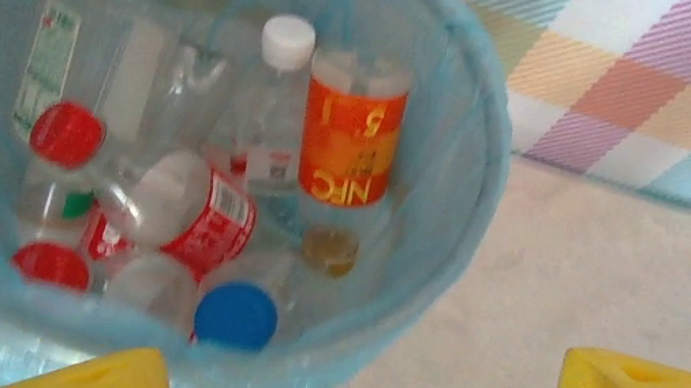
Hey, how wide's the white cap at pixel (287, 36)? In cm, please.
3.1 cm wide.
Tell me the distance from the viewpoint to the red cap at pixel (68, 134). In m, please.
Looks like 0.257 m.
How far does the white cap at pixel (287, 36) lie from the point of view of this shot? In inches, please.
About 12.7 in.
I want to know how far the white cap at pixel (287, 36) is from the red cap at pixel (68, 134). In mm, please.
About 133 mm apart.
